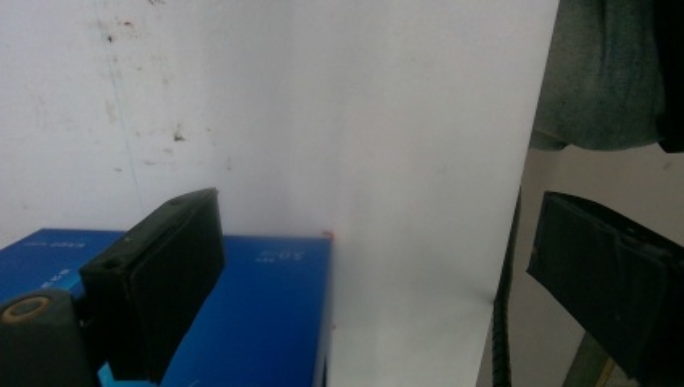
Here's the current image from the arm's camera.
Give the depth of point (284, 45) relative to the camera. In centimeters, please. 23
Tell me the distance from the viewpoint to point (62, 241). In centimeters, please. 27
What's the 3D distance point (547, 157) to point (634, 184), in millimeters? 263
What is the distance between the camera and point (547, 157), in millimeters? 924
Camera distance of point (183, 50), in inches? 9
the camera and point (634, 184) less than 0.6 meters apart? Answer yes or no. no
